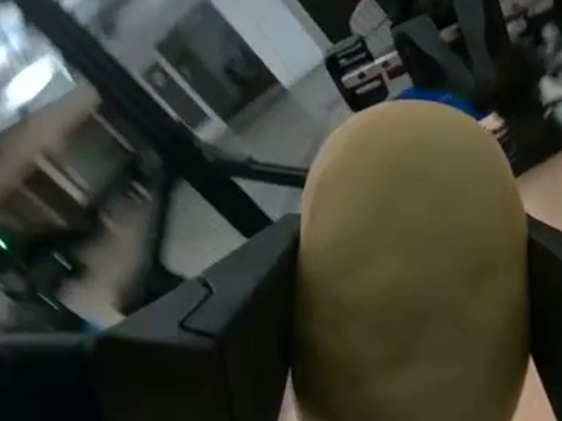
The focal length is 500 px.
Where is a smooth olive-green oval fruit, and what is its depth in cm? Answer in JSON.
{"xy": [409, 353], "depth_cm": 8.3}
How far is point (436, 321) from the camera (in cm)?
8.3
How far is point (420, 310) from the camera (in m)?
0.084
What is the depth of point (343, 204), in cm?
8.8
